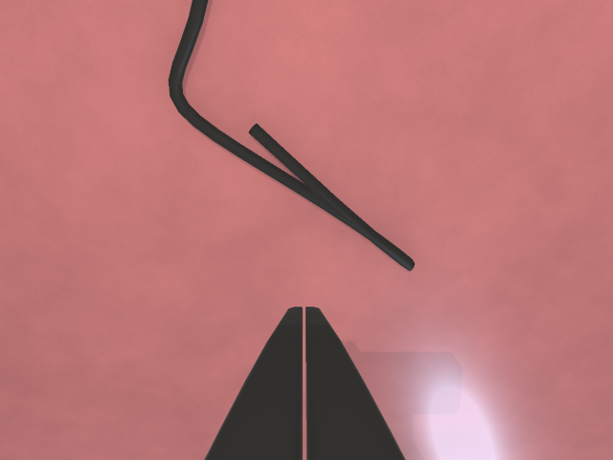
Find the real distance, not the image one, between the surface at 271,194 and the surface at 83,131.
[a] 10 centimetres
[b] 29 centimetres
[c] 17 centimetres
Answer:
a
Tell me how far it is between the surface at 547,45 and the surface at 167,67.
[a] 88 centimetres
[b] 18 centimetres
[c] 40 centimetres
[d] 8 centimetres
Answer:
b
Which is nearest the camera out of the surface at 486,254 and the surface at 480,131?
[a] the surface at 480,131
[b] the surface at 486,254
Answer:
a
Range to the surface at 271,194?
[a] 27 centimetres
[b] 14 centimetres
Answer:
a
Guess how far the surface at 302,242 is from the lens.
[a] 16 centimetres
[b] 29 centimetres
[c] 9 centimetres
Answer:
b
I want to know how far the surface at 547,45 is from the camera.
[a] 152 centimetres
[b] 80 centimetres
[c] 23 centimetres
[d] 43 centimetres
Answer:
c
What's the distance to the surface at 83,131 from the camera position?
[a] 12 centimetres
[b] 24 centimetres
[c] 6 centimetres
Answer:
b
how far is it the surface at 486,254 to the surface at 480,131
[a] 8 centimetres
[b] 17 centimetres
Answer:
a
